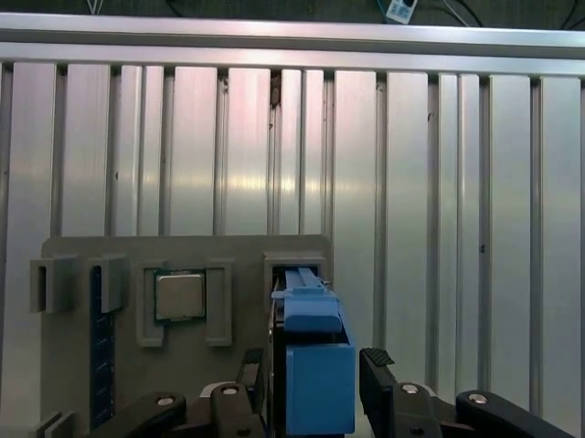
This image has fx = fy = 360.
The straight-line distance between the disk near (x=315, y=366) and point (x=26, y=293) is 10.0 in.
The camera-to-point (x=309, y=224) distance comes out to 10.6 in.
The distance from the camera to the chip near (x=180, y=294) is 9.8 in.
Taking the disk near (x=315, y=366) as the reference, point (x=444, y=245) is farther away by 6.5 in.
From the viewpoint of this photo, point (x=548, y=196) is 10.9 in away.
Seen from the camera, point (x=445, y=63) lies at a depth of 10.8 in.
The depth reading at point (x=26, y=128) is 10.5 in.
